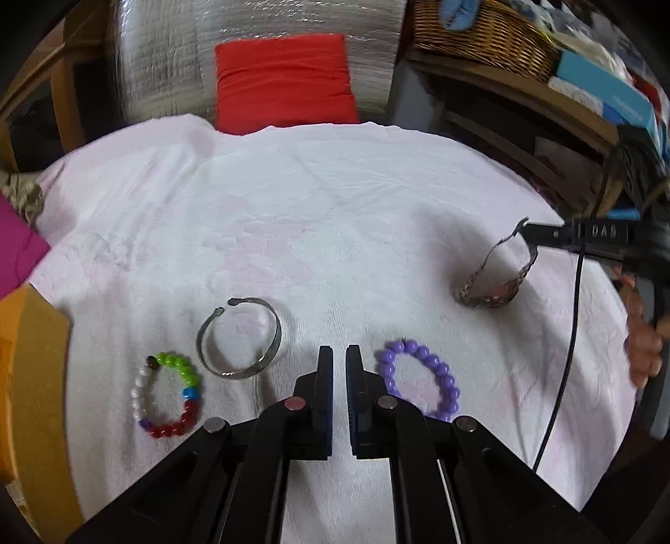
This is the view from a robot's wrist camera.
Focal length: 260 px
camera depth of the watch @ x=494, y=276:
22.0 centimetres
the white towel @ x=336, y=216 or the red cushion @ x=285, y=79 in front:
the white towel
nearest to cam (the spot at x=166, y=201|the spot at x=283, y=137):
the spot at x=166, y=201
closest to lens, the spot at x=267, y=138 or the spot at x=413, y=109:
the spot at x=267, y=138
